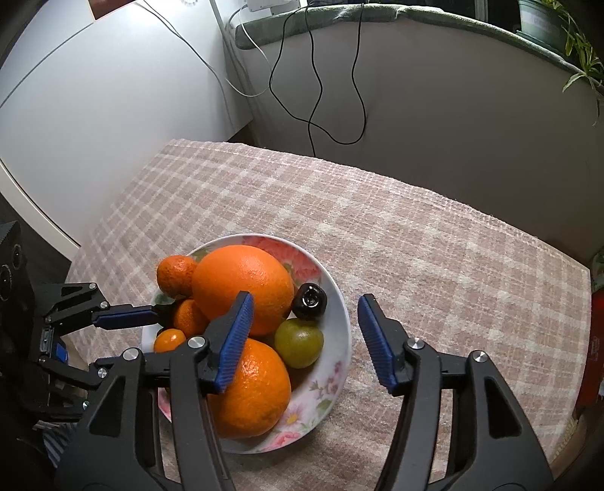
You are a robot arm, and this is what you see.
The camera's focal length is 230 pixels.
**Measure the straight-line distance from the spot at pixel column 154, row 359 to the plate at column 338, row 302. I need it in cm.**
~12 cm

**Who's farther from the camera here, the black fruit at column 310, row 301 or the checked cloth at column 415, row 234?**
The checked cloth

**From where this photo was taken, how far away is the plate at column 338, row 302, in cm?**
~15 cm

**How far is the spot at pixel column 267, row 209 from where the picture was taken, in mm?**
~257 mm

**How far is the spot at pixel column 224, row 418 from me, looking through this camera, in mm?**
~88 mm

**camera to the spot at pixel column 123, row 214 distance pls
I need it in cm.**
~33 cm

